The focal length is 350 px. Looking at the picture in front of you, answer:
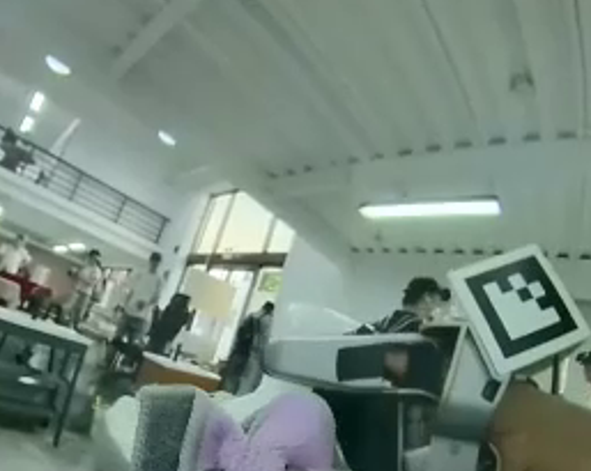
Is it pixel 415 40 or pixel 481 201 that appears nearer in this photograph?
pixel 415 40

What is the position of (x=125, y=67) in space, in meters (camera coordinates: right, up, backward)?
(-1.263, 1.349, -2.444)

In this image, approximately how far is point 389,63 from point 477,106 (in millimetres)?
671

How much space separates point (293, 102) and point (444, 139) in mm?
1221

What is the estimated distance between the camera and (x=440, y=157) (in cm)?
283.5

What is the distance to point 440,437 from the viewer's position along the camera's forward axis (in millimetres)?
179

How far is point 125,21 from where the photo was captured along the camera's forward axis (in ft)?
7.486

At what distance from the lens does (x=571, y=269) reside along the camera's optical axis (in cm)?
356.6

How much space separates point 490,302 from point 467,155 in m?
2.870

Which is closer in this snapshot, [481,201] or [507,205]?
[481,201]

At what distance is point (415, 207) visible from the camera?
9.707ft

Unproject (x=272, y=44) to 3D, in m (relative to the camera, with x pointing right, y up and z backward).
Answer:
(-0.131, 1.324, -2.327)

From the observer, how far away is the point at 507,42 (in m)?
1.798

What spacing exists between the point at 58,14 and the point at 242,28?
1.488m

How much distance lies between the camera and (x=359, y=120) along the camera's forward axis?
9.251 feet

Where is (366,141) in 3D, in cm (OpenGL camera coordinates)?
(61.5, 81.6, -303.4)

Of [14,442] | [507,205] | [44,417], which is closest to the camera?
[14,442]

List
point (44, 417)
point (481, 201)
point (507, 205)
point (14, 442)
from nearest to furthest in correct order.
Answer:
point (14, 442) < point (44, 417) < point (481, 201) < point (507, 205)

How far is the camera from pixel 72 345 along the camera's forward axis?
1957 mm

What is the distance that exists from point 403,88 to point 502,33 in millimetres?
756

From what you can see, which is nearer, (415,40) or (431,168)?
(415,40)

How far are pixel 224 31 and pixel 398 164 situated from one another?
1.757 m

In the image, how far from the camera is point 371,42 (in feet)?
6.961
